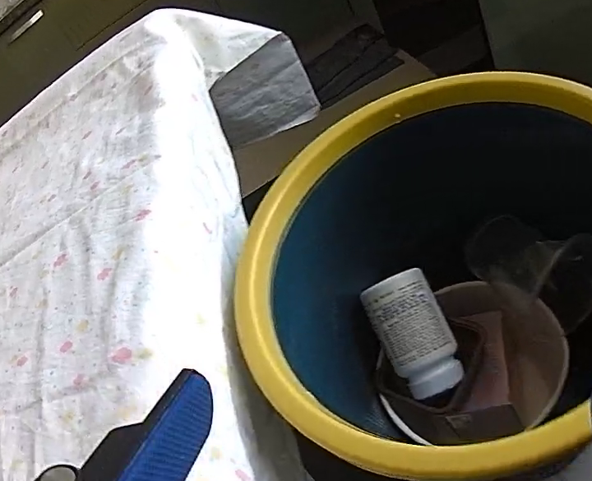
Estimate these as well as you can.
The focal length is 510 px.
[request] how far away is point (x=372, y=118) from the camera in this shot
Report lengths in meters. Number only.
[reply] 0.307
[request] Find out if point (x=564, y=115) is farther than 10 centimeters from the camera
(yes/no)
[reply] Yes.
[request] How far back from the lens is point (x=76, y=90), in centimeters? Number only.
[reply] 44.9
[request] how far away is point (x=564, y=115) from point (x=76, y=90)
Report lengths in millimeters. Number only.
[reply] 425
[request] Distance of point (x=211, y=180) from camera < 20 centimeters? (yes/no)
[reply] No.
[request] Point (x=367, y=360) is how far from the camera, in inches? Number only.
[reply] 13.9
